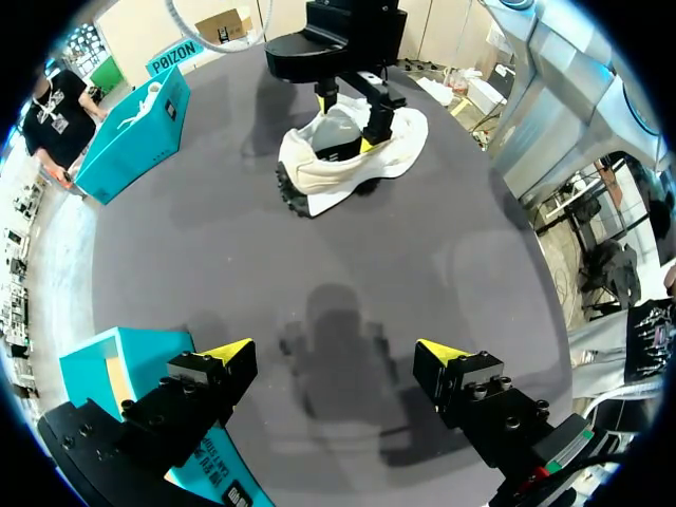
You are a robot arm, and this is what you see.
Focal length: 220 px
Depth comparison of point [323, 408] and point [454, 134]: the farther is point [454, 134].
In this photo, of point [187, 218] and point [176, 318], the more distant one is point [187, 218].
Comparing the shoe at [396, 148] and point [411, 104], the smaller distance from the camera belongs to the shoe at [396, 148].
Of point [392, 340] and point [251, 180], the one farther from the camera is point [251, 180].
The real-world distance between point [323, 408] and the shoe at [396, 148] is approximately 38.1 cm.
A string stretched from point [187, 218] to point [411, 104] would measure 53.7 cm.
